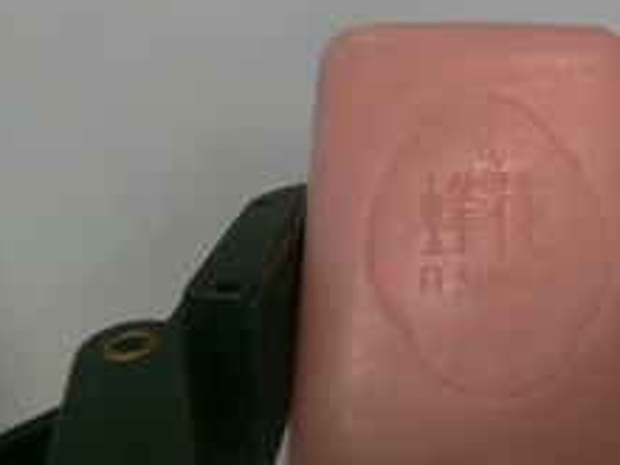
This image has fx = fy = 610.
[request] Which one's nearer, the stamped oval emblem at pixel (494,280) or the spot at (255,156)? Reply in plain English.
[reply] The closer one is the stamped oval emblem at pixel (494,280).
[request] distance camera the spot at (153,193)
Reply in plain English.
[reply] 18.8 centimeters from the camera.
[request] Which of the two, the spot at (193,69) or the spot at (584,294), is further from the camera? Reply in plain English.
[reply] The spot at (193,69), I'd say.
